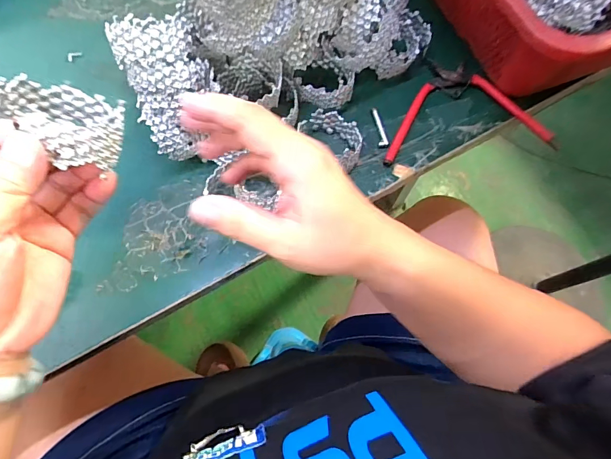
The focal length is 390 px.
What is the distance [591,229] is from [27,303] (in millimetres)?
1379

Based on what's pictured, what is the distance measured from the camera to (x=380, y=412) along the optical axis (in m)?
0.207

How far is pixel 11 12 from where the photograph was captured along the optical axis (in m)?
0.418

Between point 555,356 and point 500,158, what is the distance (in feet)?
3.248

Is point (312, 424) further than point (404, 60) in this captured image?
No

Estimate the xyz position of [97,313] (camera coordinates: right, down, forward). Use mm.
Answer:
(-164, 66, 307)

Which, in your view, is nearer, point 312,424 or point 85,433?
point 312,424

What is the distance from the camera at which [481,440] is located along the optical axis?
7.55 inches

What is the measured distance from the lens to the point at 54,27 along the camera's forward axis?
0.412 metres

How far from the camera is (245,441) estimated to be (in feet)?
0.716

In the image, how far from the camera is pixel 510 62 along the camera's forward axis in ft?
1.177

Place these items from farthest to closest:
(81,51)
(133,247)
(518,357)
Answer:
1. (81,51)
2. (133,247)
3. (518,357)

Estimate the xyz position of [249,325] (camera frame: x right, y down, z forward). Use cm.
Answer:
(-14.4, 24.5, 99.3)

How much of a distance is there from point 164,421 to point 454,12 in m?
0.508

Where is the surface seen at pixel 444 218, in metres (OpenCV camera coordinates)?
(0.179, -0.014, 0.500)

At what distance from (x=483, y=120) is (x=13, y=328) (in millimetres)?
396

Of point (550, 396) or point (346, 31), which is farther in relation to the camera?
point (346, 31)

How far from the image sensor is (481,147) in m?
1.129

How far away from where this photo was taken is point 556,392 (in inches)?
8.95

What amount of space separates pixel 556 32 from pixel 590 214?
3.564ft

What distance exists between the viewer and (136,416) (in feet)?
1.334

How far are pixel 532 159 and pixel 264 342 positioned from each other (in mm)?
880

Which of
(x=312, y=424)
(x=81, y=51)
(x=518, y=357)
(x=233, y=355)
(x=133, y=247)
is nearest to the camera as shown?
(x=312, y=424)
